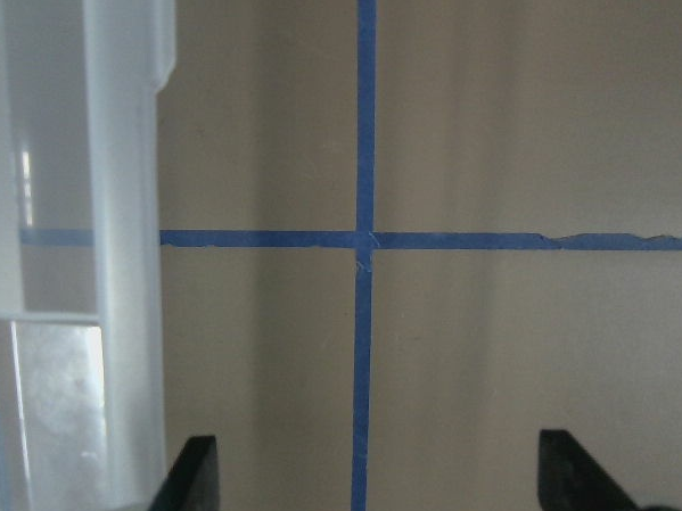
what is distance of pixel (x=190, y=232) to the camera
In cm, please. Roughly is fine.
approx. 31 centimeters
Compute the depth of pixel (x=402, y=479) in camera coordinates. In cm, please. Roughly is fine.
approx. 34 centimeters
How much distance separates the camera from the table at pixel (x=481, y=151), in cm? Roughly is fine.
approx. 30 centimeters
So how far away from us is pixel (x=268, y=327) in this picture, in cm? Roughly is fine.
approx. 32 centimeters
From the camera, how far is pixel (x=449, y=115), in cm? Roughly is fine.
approx. 29 centimeters
